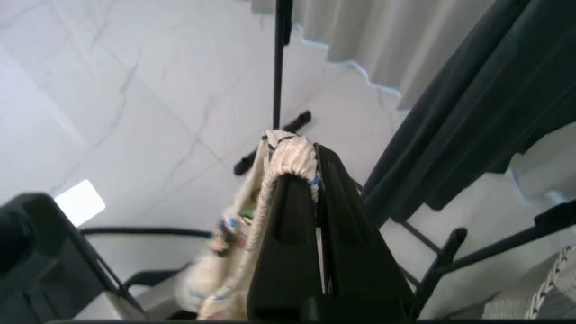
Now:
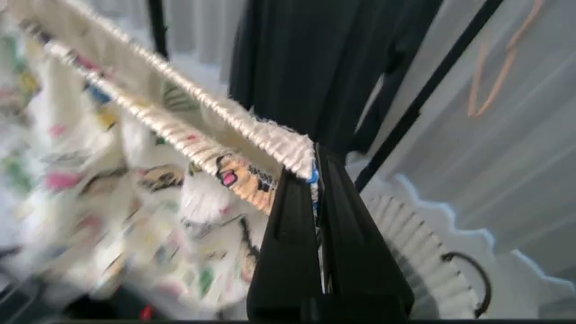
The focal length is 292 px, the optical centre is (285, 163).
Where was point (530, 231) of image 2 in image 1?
out of view
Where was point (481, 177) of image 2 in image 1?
out of view
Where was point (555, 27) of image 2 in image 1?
out of view
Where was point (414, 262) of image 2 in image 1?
out of view
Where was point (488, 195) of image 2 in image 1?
out of view
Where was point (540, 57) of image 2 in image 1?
out of view
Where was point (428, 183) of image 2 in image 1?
out of view
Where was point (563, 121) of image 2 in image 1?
out of view
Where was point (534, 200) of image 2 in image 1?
out of view
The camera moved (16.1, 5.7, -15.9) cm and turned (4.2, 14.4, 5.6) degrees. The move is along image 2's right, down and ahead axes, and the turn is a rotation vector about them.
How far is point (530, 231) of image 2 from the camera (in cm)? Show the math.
In image 1: out of view, so can't triangulate
Depth ≈ 121.9 cm
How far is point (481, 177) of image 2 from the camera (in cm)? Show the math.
In image 1: out of view, so can't triangulate
Depth ≈ 119.9 cm
